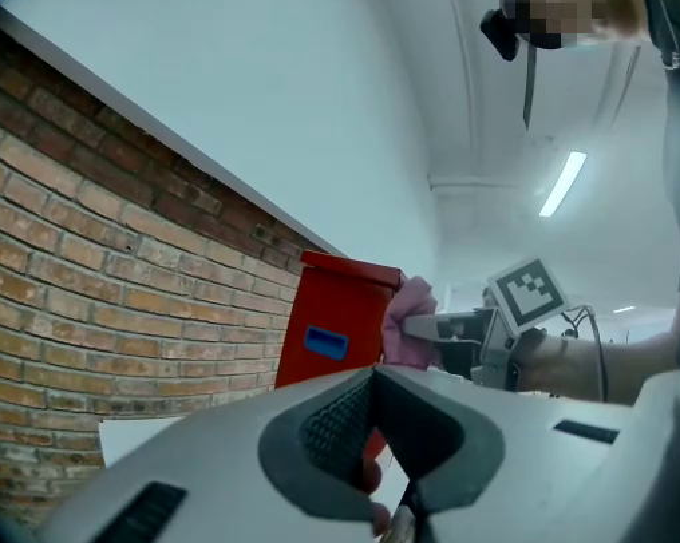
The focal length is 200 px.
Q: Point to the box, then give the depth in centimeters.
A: (333, 332), 30 centimeters
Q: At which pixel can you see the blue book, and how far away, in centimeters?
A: I can't answer that: there isn't a blue book in the photo.
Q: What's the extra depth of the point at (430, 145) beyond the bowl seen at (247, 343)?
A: This photo doesn't show any bowl.
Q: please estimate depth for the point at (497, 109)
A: Around 119 centimeters.
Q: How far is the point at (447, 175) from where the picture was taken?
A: Estimated at 191 centimeters.
